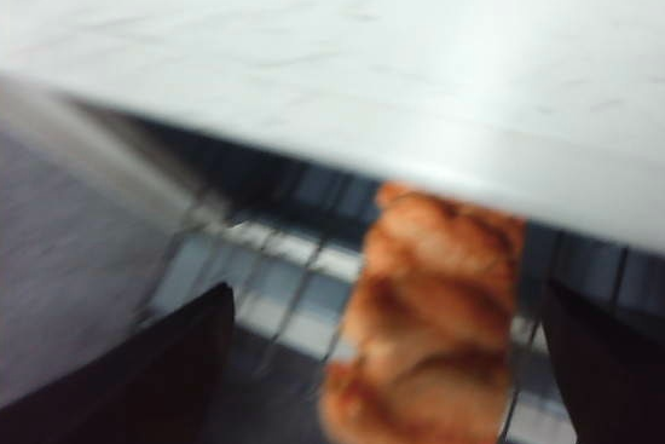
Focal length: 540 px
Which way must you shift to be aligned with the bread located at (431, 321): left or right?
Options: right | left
right
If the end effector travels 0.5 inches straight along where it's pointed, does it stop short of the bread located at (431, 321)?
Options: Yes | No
Yes
